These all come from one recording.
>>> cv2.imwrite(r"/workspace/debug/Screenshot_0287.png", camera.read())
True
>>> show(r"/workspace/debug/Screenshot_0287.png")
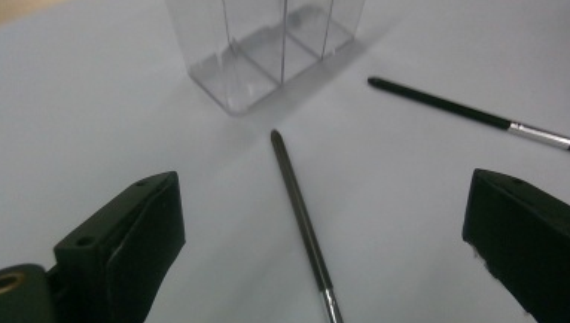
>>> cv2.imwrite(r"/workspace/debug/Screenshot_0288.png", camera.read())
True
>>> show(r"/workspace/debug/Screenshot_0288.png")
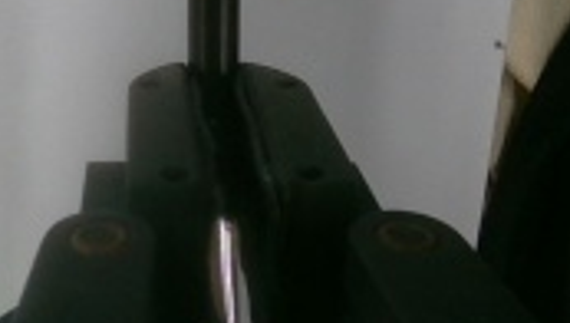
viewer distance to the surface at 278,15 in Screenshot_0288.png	0.171 metres.
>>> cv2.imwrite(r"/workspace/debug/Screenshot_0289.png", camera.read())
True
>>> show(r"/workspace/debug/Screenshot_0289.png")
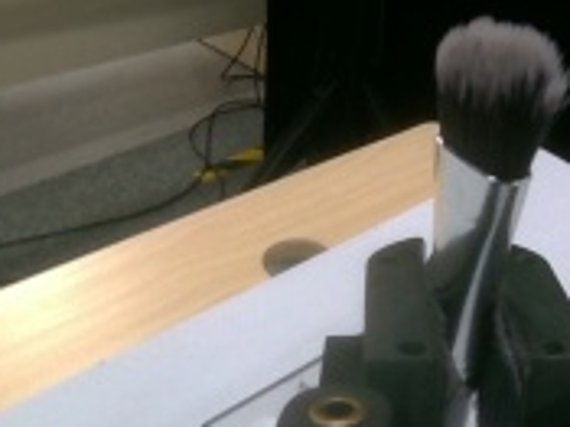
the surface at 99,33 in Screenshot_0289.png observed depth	1.536 metres.
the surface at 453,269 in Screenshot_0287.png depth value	0.173 metres.
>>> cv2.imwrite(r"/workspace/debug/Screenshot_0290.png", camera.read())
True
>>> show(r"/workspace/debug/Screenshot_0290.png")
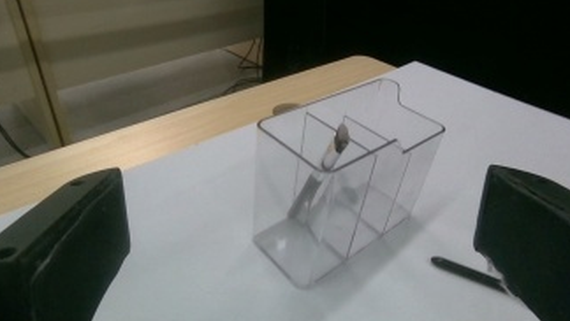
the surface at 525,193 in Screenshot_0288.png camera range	0.273 metres.
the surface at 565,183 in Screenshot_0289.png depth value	0.534 metres.
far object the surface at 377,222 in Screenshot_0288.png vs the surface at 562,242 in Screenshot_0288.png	The surface at 562,242 in Screenshot_0288.png.
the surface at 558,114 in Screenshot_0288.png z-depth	0.270 metres.
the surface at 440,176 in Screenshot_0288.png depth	0.189 metres.
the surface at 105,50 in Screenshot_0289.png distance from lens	1.566 metres.
